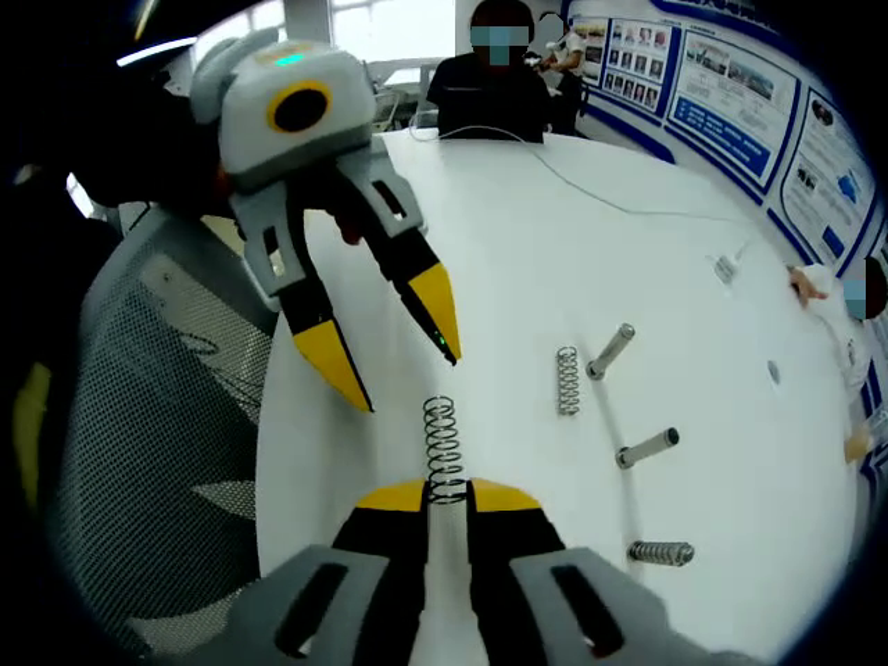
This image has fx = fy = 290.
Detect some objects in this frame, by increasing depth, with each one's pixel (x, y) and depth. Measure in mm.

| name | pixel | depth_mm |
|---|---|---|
| metal rod | [626, 458] | 168 |
| metal rod | [598, 366] | 203 |
| gray mesh chair | [386, 101] | 1666 |

